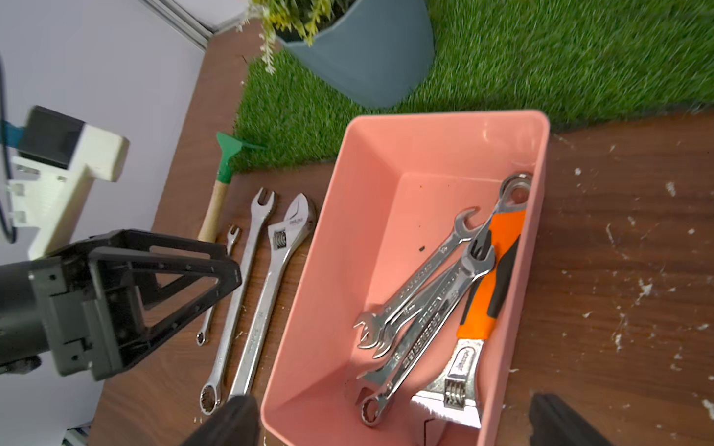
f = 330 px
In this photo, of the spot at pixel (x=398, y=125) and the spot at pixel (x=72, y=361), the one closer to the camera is the spot at pixel (x=72, y=361).
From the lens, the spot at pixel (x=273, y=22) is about 0.27 m away.
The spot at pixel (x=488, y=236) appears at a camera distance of 0.25 m.
